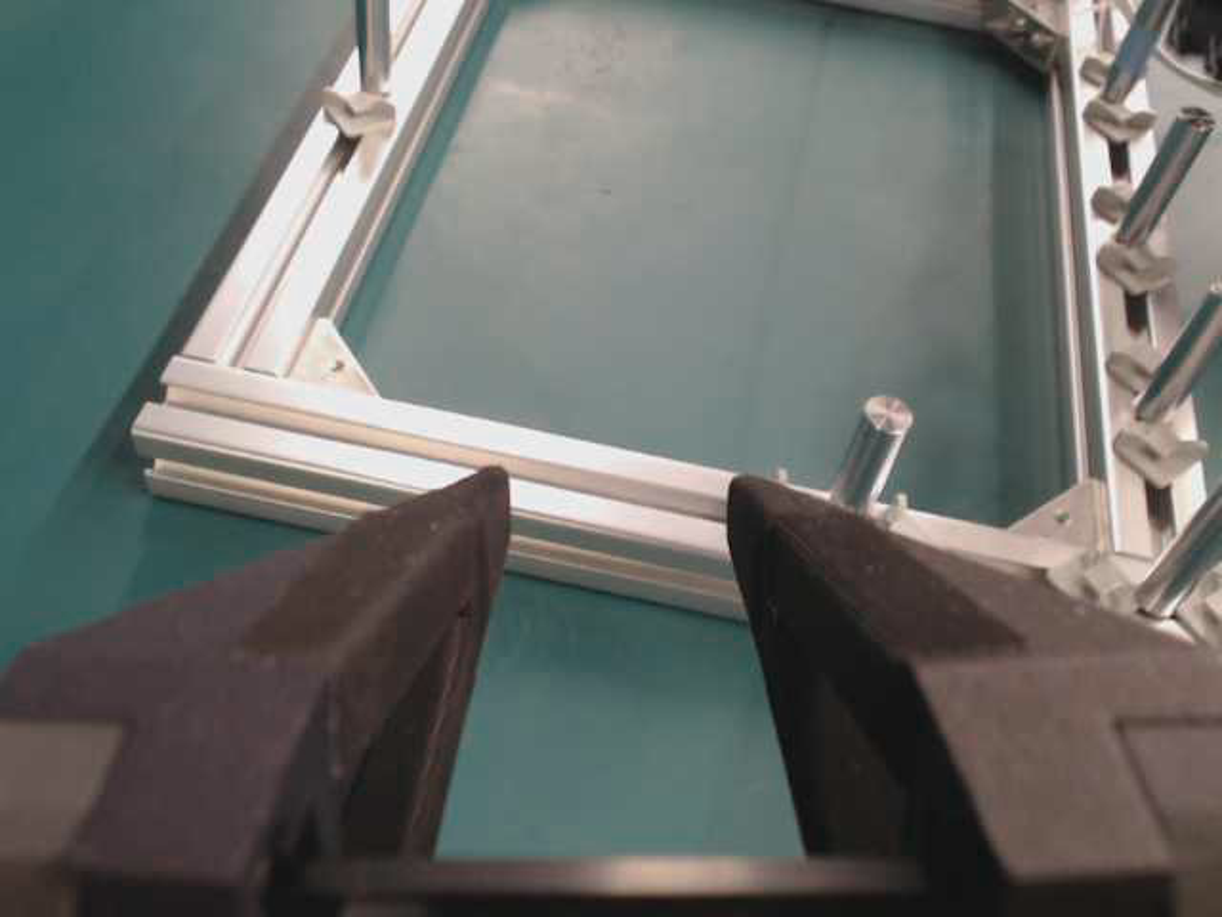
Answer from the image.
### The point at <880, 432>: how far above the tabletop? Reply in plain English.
It's 0.073 metres up.

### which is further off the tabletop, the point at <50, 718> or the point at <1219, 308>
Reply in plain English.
The point at <50, 718> is higher.

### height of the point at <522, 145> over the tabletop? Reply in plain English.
It's 0.000 metres up.

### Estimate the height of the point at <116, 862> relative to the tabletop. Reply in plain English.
Its height is 0.237 metres.

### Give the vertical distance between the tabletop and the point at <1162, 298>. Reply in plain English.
It's 0.027 metres up.

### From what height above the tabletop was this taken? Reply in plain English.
The camera is at 0.293 metres.

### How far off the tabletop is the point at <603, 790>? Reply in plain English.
It's 0.000 metres up.

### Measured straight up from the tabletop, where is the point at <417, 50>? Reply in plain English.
Its height is 0.022 metres.

